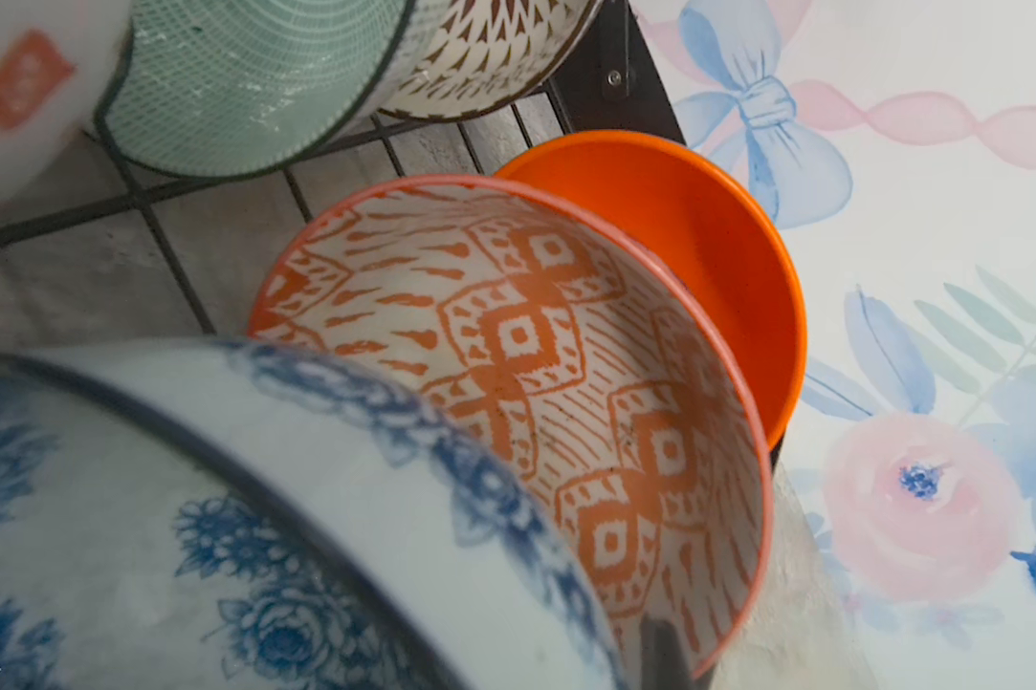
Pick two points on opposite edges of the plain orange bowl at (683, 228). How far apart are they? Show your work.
Real span ≈ 9.1 cm
Edge pixels: (571, 134), (805, 367)
Span in pixels = sqrt((805 - 571)^2 + (367 - 134)^2) = 330 px
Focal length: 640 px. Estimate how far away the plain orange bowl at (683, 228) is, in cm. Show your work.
Depth = focal length * real span / span in pixels = 640 * 9.1 / 330 = 17.6 cm
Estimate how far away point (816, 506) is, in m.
0.459
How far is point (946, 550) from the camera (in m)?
0.435
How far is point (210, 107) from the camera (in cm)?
13.6
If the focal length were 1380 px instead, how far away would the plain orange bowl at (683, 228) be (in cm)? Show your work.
Depth = focal length * real span / span in pixels = 1380 * 9.1 / 330 = 38.1 cm
